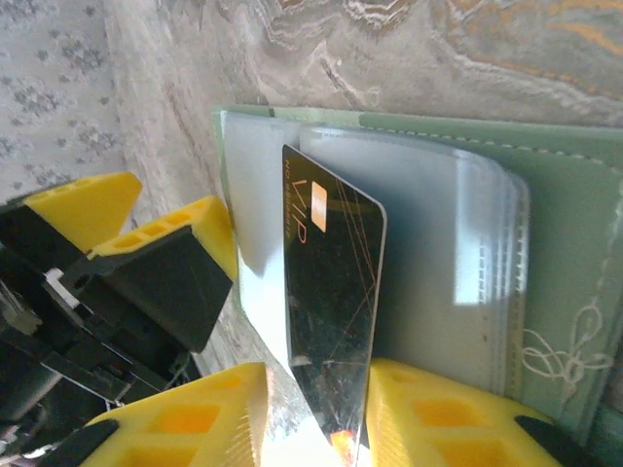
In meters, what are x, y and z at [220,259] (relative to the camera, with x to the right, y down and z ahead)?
(-0.041, 0.011, 0.168)

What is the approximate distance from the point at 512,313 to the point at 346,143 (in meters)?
0.054

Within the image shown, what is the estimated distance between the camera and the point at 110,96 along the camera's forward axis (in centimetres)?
56.1

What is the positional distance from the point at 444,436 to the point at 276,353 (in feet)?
0.376

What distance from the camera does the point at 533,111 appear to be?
6.1cm

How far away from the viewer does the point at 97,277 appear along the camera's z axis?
13.4cm

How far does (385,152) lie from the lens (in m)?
0.084

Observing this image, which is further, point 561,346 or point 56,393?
point 56,393

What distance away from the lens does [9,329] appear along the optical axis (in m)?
0.137

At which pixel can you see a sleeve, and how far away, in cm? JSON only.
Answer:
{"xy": [429, 224], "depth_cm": 7.7}

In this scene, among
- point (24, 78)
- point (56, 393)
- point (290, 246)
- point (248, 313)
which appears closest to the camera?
point (290, 246)

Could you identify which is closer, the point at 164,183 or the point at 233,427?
the point at 233,427

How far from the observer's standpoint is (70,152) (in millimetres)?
562

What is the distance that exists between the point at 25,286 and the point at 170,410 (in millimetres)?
150

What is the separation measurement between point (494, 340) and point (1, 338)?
0.531 feet

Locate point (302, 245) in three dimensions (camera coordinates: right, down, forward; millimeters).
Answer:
(-3, 3, 112)

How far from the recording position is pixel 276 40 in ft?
0.414

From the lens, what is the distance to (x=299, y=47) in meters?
0.116
